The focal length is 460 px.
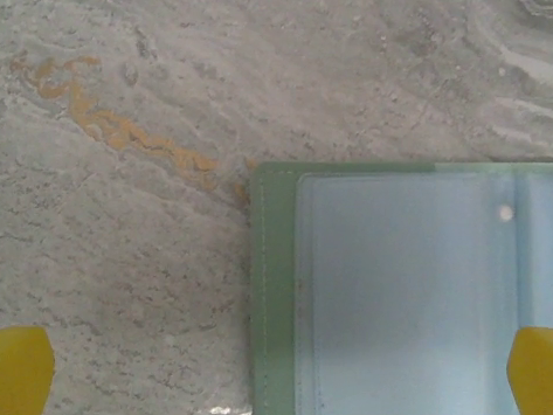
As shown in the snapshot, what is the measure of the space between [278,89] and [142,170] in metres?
0.050

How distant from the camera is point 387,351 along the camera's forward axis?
148 mm

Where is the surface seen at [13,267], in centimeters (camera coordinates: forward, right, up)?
(14.1, -8.1, -1.8)

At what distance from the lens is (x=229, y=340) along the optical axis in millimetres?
145

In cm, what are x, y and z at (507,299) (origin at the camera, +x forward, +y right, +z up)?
(15.0, 7.5, -3.0)

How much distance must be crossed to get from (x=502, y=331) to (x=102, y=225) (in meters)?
0.132

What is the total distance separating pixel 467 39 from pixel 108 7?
0.384 ft

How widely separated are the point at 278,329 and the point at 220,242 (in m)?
0.033

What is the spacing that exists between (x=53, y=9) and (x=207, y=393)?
0.426 ft

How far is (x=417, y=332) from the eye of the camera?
14.9 cm

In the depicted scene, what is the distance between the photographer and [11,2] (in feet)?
0.457

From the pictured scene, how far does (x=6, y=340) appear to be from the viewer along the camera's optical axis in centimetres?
8.3

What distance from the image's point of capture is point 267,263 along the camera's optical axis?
0.146 meters

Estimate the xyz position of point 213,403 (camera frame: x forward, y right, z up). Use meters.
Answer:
(0.145, -0.020, -0.061)

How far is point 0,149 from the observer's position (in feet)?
0.459

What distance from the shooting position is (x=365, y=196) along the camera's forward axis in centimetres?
14.7

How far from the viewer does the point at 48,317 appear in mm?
142
